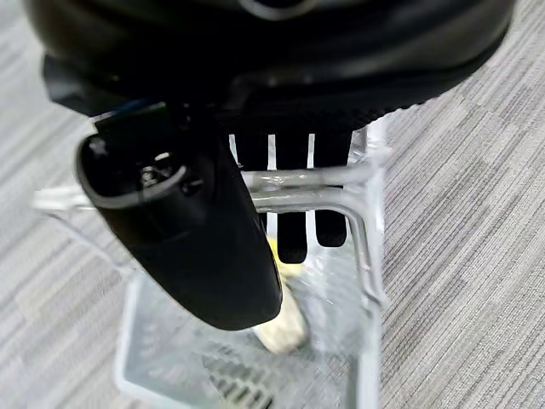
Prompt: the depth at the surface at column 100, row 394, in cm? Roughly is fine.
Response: 59 cm, roughly.

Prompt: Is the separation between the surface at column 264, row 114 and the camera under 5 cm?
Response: No.

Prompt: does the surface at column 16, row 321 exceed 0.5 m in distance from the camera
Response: Yes.

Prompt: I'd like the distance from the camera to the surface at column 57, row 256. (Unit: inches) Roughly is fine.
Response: Looks like 29 in.

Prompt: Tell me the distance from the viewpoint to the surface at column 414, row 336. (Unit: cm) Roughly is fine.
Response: About 52 cm.

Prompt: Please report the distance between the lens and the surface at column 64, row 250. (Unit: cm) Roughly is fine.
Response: 74 cm or so.

